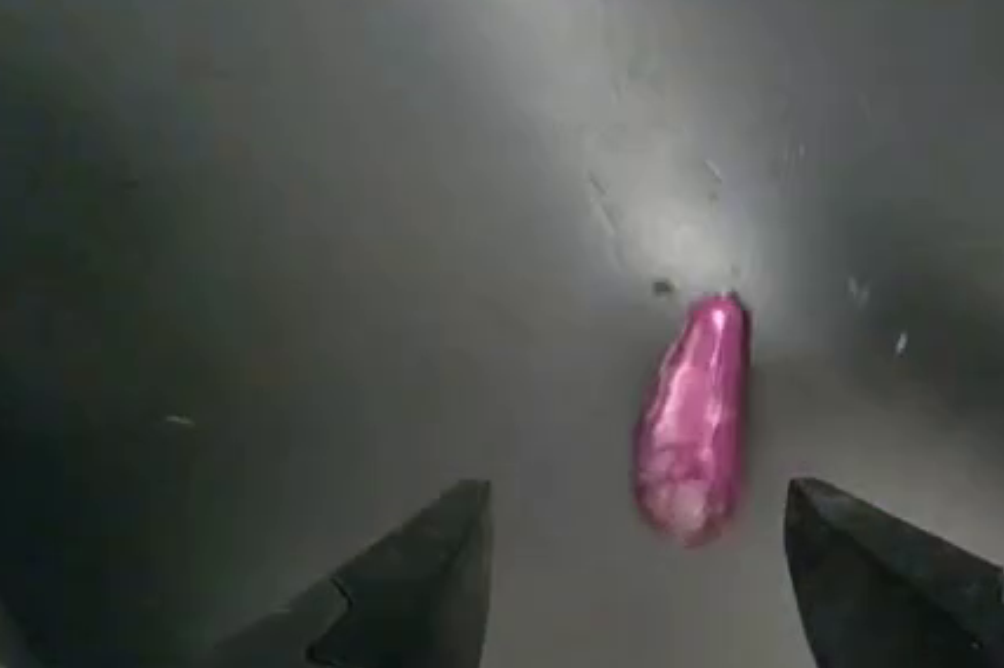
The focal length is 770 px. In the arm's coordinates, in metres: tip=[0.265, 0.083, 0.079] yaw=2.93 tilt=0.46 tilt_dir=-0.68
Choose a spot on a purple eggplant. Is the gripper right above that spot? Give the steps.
Purple eggplant: at (690, 417)
Spot straight below the gripper: (769, 422)
Gap right in the picture ≈ -0.014 m
Gap up in the picture ≈ 0.004 m
Picture right, in the arm's axes = (cos(yaw), sin(yaw)) = (cos(2.93), sin(2.93)) = (-0.978, 0.210)
Picture up, in the arm's axes = (-sin(yaw), cos(yaw)) = (-0.210, -0.978)
Move = gap right × picture right + gap up × picture up = -0.014 × (-0.978, 0.210) + 0.004 × (-0.210, -0.978) = (0.013, -0.007) m
New position = tip + move = (0.265, 0.083) + (0.013, -0.007) = (0.278, 0.076) m
Length of the move = √(0.013² + (-0.007)²) = 0.015 m
Lined up (within 0.02 m)? 0.015 < 0.02, so yes
